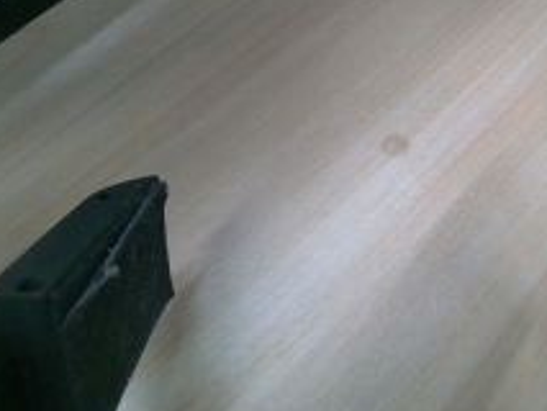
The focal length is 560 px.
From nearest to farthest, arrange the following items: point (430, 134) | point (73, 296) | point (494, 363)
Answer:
point (73, 296), point (494, 363), point (430, 134)

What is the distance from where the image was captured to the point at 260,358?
0.11 metres

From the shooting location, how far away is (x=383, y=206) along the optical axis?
0.12 m

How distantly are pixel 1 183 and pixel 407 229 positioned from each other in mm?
90

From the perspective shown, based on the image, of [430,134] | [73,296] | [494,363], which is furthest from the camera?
[430,134]

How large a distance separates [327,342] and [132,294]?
0.151 ft

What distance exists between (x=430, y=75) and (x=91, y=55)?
0.09 m

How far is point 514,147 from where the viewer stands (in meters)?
0.13

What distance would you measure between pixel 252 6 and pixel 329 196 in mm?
60

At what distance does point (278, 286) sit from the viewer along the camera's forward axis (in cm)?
11.6

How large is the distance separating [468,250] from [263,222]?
1.77 inches

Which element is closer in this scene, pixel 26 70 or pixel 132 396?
pixel 132 396

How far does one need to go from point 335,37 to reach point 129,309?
9.4cm

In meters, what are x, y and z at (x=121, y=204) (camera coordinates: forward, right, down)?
(0.081, -0.021, 0.000)

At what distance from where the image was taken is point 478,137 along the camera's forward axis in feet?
0.42

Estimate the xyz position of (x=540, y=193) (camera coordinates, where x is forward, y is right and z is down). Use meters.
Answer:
(0.123, 0.061, -0.003)

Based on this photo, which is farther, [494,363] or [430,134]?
[430,134]

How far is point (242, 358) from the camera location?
111mm

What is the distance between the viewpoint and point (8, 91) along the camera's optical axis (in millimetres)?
138

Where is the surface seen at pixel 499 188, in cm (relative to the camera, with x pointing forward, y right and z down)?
(12.4, 5.2, -0.4)

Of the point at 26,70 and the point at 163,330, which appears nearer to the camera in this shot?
the point at 163,330

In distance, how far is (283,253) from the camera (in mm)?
119

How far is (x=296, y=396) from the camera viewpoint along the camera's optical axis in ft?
0.35
